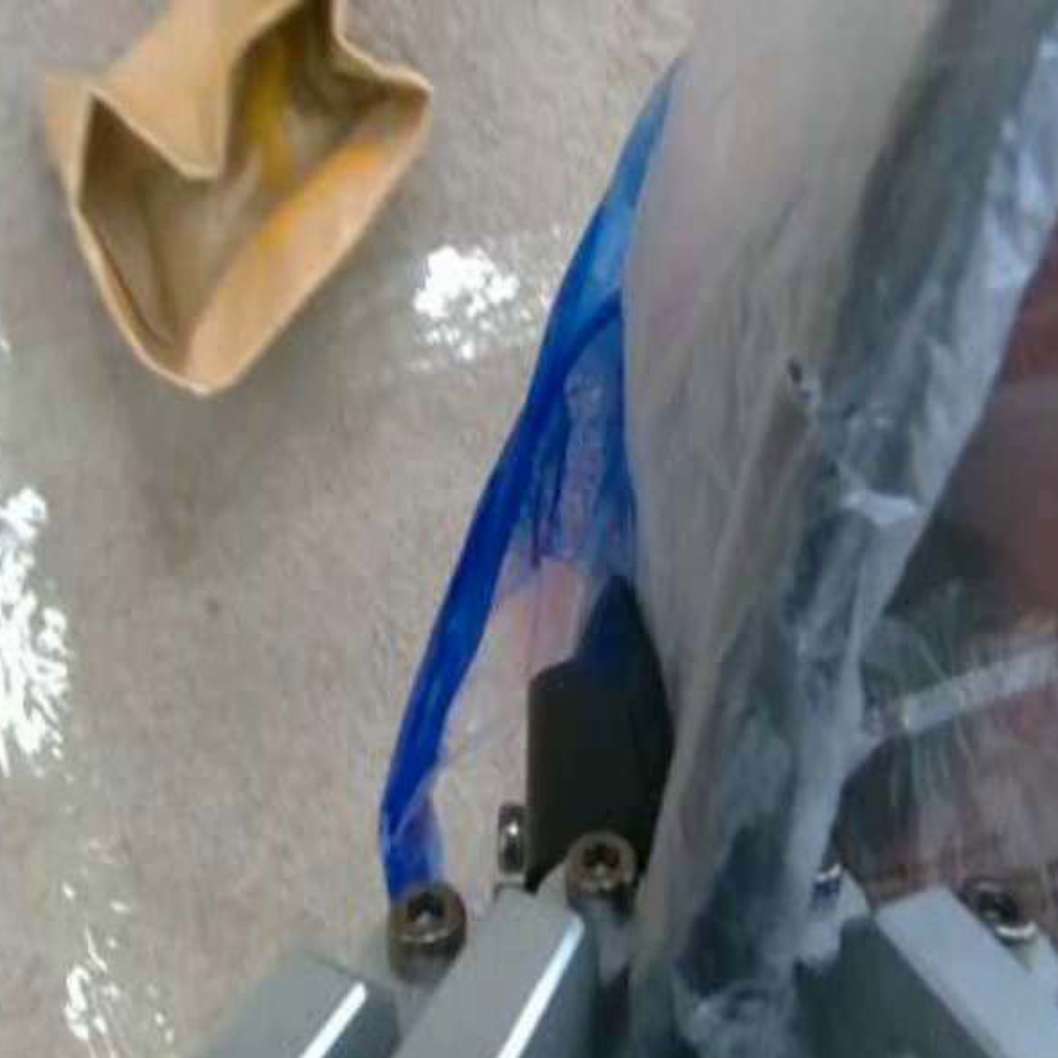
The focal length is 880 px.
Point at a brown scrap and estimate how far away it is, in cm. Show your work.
Pixel: (220, 188)
Edges: (112, 63), (336, 268)
Apparent size = sqrt((336 - 112)^2 + (268 - 63)^2) = 304 px
Physical size: about 13.1 cm
Distance from the camera = focal length * physical size / apparent size = 880 * 13.1 / 304 = 37.9 cm
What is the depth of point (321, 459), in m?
0.43
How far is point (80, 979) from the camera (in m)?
0.41
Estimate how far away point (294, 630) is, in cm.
43.2
